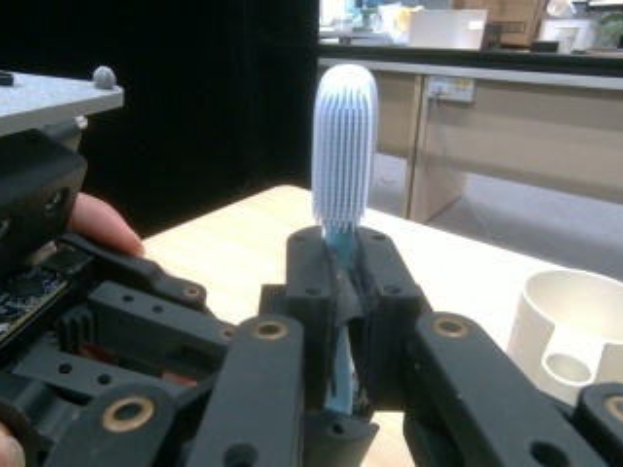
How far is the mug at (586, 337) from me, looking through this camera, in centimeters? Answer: About 22.5 centimeters.
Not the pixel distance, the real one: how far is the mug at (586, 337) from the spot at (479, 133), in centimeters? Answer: Estimated: 147.5 centimeters.
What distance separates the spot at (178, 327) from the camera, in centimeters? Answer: The depth is 12.8 centimeters.
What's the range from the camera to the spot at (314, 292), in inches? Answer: Somewhere near 3.2 inches.
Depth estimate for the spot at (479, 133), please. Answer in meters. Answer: The depth is 1.559 meters.
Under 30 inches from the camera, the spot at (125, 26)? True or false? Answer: False
